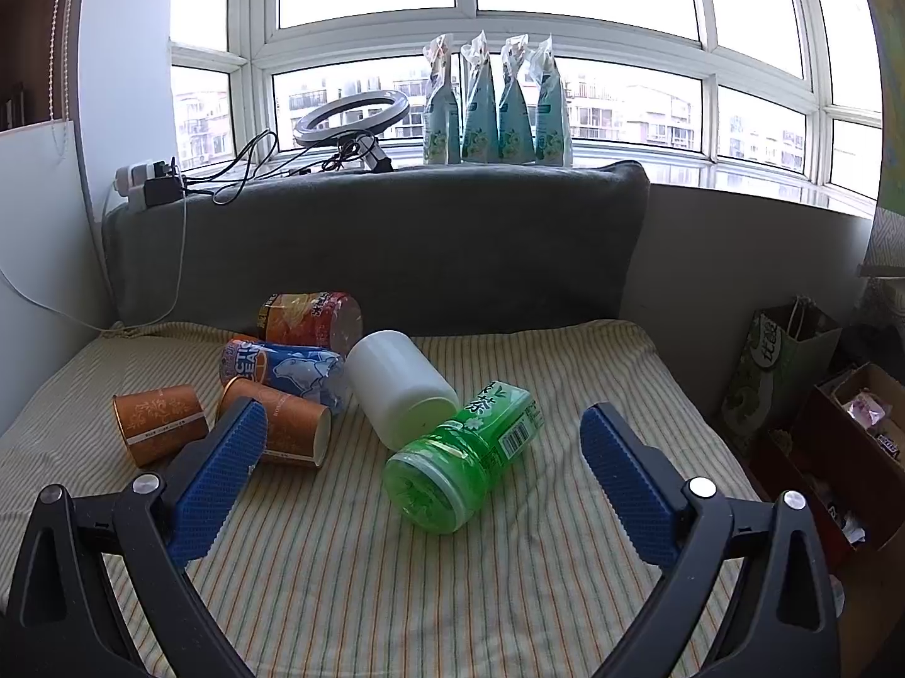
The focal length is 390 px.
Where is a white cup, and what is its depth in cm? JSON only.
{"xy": [405, 397], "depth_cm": 27.1}
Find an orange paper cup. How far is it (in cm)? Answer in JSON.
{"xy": [157, 423], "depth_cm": 26.4}
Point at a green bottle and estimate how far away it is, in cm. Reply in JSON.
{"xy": [440, 477], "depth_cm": 20.4}
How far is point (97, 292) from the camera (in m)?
0.518
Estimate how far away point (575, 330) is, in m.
0.428
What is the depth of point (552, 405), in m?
0.327
